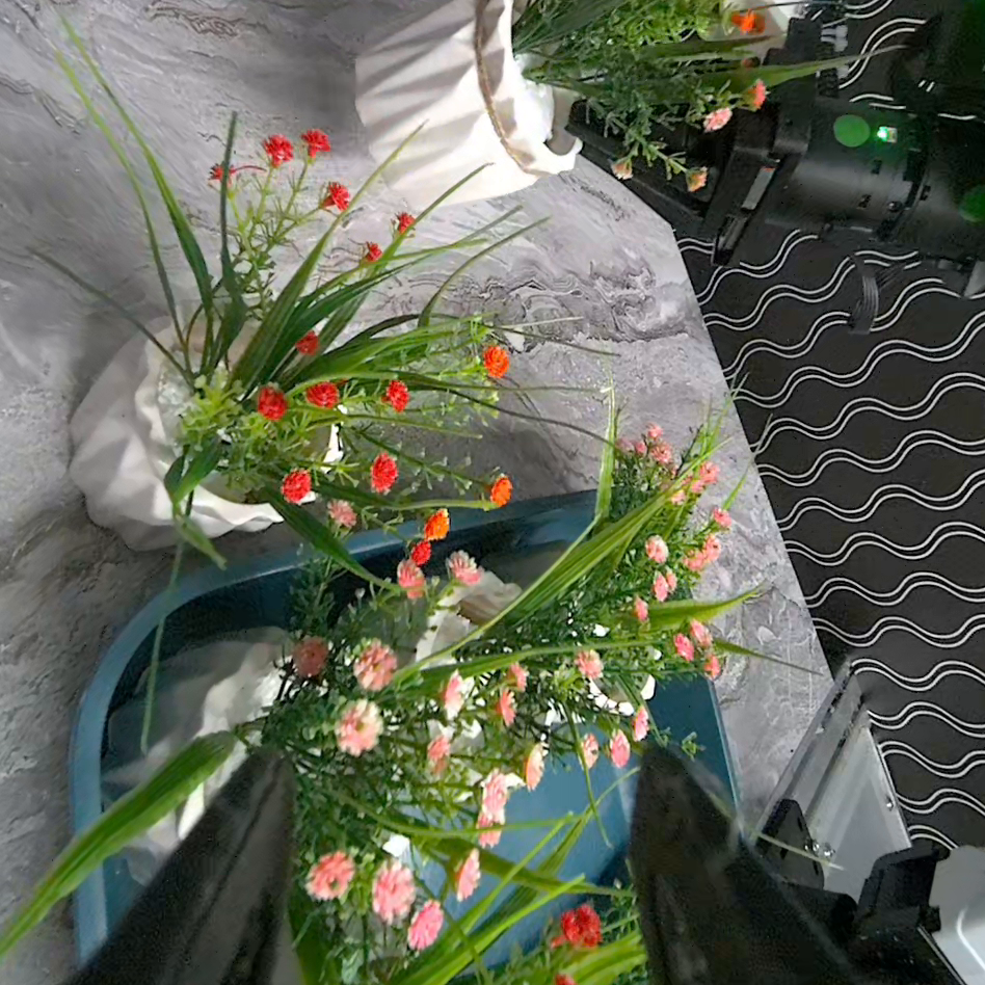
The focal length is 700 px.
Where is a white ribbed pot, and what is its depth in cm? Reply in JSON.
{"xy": [451, 107], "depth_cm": 32.7}
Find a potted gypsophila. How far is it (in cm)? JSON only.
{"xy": [638, 25], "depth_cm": 29.5}
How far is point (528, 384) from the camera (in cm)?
49.6
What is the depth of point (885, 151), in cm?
31.8
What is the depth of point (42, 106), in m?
0.317
